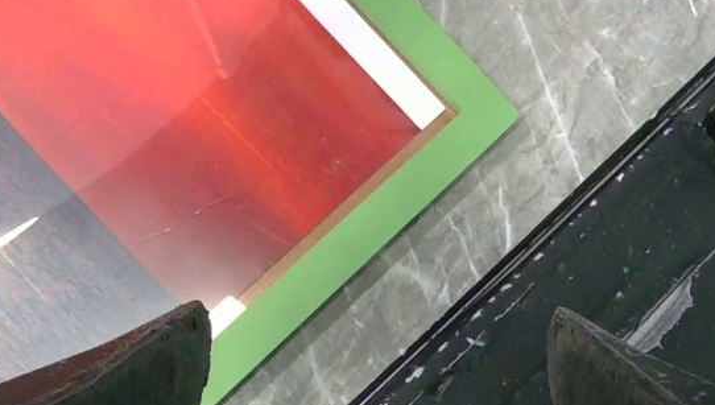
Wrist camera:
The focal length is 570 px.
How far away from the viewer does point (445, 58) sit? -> Measured from the camera, point (445, 58) is 28.2 centimetres away.
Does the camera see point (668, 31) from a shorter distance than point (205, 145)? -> No.
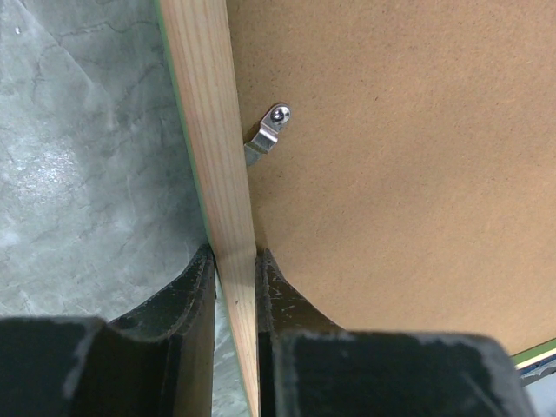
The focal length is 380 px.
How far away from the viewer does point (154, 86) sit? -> Measured from the camera, point (154, 86) is 10.6 centimetres away.
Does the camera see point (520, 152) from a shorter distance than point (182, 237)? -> No.
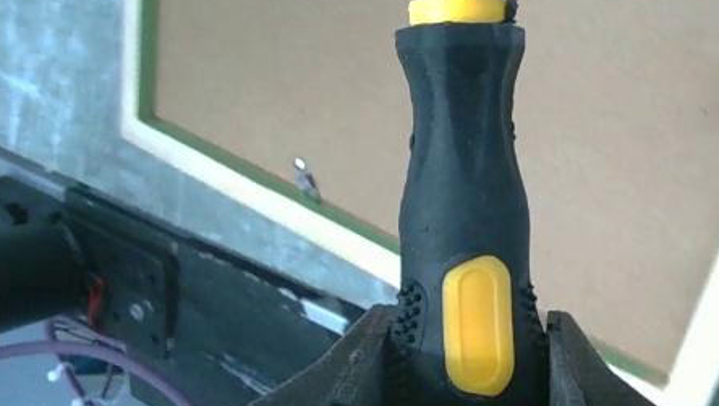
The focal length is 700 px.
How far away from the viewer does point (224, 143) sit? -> Measured from the camera, point (224, 143) is 37.5 centimetres away.
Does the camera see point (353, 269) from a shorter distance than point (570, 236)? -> No.
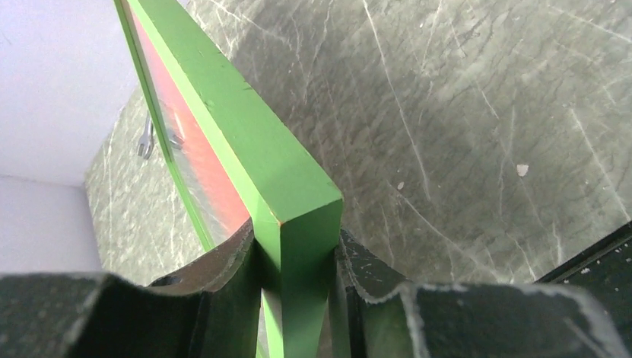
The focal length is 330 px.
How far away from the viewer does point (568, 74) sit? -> Measured from the camera, point (568, 74) is 26.7 centimetres away.
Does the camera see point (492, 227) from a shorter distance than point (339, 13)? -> Yes.
